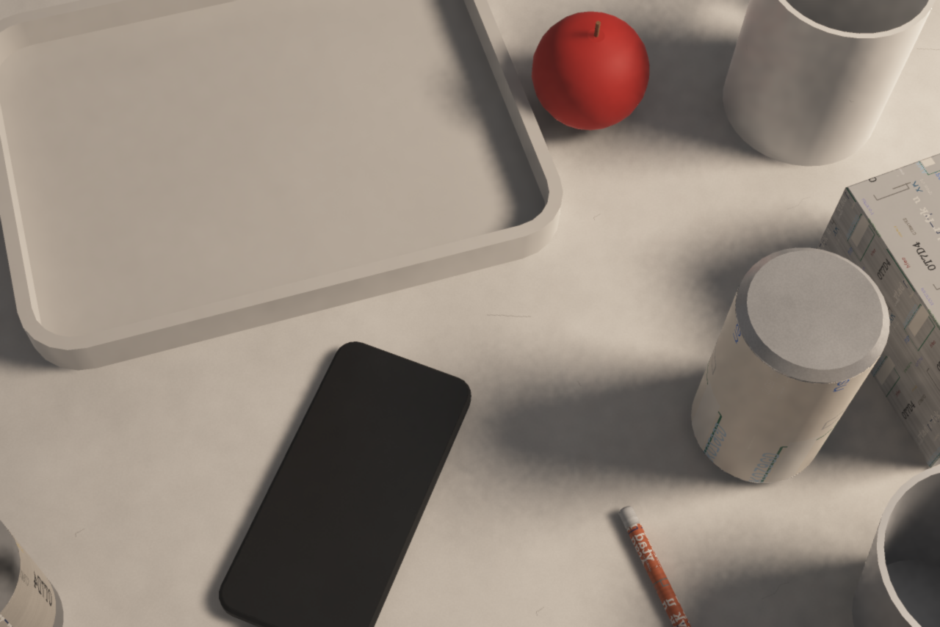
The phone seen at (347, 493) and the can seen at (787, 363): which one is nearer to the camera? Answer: The can.
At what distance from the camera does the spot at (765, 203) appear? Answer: 75.1cm.
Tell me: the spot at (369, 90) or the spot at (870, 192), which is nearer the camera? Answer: The spot at (870, 192).
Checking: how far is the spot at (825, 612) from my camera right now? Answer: 64.1cm.
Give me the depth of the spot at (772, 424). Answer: 60.9cm.
